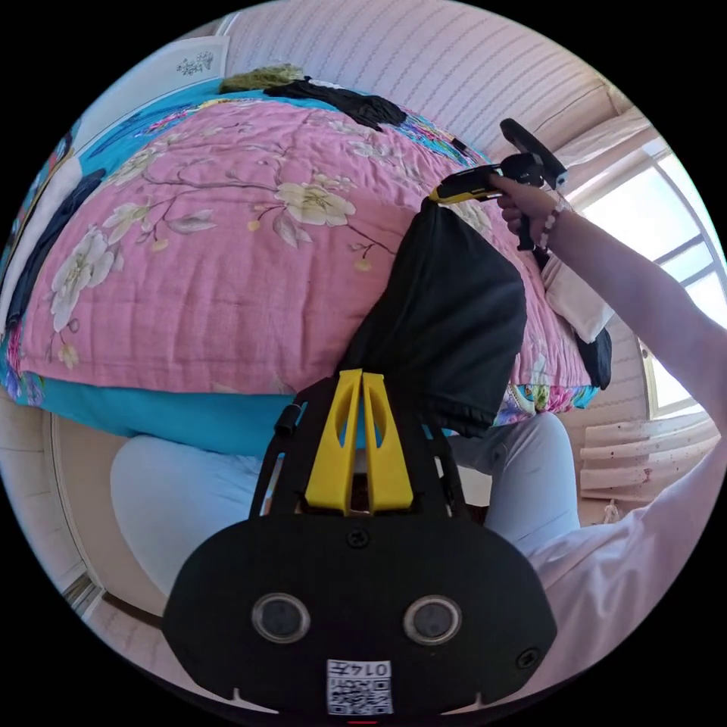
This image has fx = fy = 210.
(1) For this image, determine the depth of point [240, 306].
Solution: 182 millimeters.
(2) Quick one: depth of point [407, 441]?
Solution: 80 millimeters.
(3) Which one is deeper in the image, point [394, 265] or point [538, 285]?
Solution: Point [538, 285].
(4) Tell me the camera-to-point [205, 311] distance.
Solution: 166 millimeters.
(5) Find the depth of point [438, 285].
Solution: 263 millimeters.
